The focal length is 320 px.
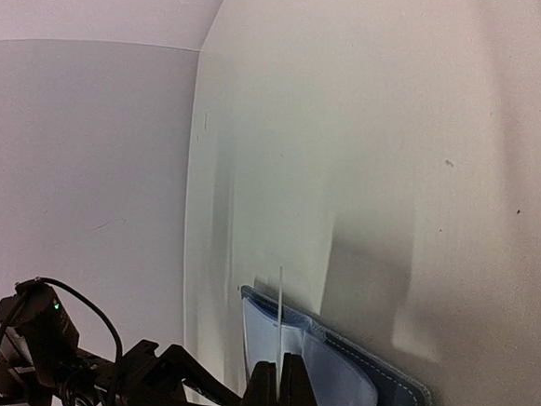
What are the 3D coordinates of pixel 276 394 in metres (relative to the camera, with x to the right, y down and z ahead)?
(0.001, 0.051, 0.075)

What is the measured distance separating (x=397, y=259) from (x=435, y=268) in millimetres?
16

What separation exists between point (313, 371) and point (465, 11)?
5.35 inches

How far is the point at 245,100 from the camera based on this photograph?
0.834ft

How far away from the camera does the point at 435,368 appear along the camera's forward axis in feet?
0.24

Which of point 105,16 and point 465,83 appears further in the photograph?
point 105,16

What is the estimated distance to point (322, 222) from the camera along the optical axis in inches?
5.34

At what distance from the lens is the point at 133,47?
56.3 cm

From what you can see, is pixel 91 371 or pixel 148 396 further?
pixel 91 371

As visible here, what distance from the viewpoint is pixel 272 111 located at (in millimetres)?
196

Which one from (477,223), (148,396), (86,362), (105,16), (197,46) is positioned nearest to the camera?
(477,223)

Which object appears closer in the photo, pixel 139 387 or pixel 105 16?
pixel 139 387

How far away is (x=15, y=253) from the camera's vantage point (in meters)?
0.46

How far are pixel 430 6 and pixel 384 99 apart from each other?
1.43 inches

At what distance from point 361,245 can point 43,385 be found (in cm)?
29.3

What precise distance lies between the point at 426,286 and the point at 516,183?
0.04m

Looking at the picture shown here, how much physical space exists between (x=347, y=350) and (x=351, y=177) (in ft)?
0.21

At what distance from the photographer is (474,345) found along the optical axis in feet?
0.20

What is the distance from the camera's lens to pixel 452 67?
0.07m

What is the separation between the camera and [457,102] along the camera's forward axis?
0.238 feet

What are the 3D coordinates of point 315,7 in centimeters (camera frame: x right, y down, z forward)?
(2.3, -10.3, 14.7)

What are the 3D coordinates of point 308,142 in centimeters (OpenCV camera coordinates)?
(1.8, -2.9, 15.1)

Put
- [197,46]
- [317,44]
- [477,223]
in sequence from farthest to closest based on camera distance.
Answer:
[197,46] > [317,44] > [477,223]
